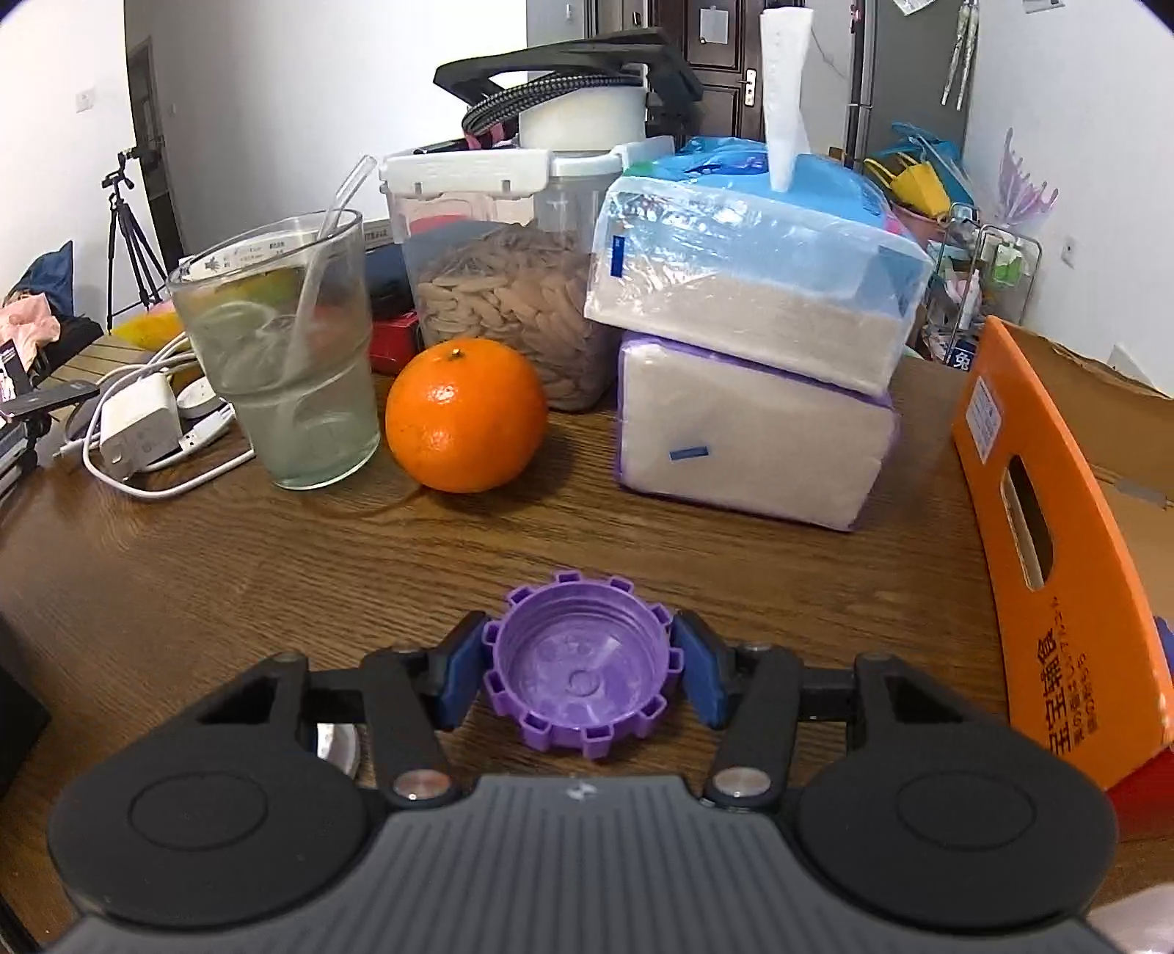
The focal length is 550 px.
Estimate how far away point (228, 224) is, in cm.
278.8
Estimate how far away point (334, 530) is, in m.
0.210
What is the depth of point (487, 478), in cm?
20.9
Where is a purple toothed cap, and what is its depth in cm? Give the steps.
Location: (585, 667)
Edges: (490, 649), (676, 679)
Apparent size = sqrt((676 - 490)^2 + (679 - 649)^2) = 188 px
Physical size ≈ 4.9 cm
Depth = focal length * physical size / apparent size = 550 * 4.9 / 188 = 14.3 cm
